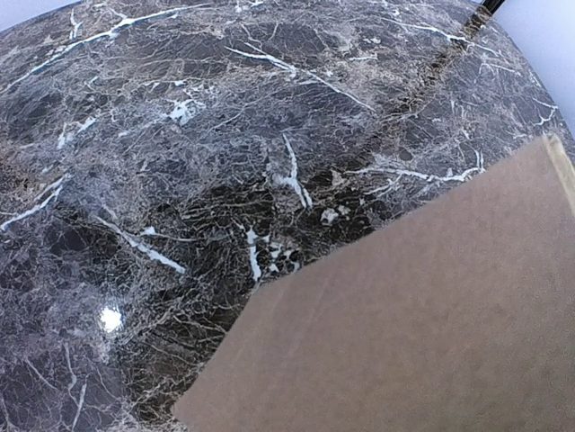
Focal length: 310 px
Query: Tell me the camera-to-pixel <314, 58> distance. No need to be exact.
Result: ~31cm.
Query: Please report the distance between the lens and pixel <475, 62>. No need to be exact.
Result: ~39cm.
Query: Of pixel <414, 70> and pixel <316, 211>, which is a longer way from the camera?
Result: Pixel <414, 70>.
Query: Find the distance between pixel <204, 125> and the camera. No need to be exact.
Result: ~26cm.
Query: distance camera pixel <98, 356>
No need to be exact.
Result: ~19cm.
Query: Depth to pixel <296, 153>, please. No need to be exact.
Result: ~27cm.
